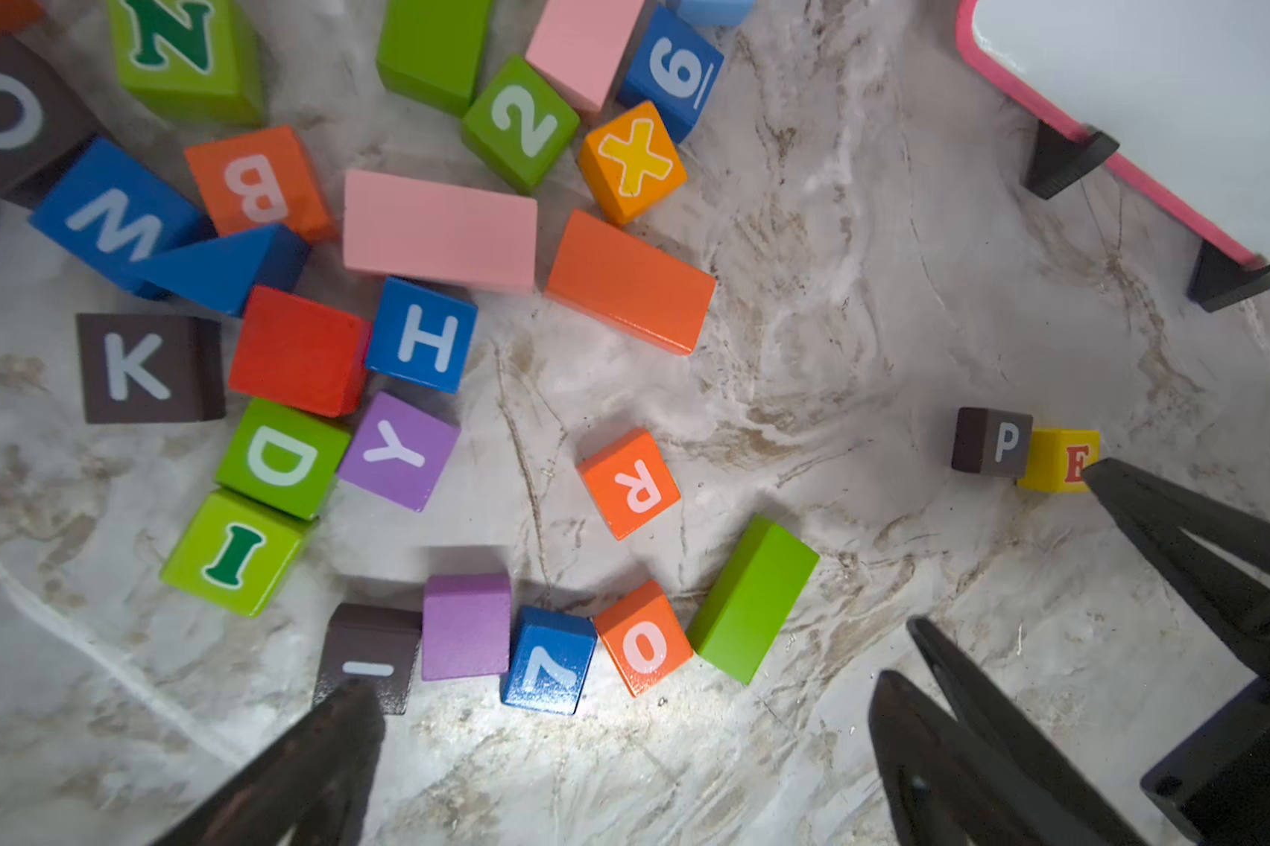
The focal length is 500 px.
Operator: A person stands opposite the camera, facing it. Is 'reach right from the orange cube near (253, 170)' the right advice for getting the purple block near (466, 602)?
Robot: No.
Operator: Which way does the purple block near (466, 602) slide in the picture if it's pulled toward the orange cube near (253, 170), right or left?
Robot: Left.
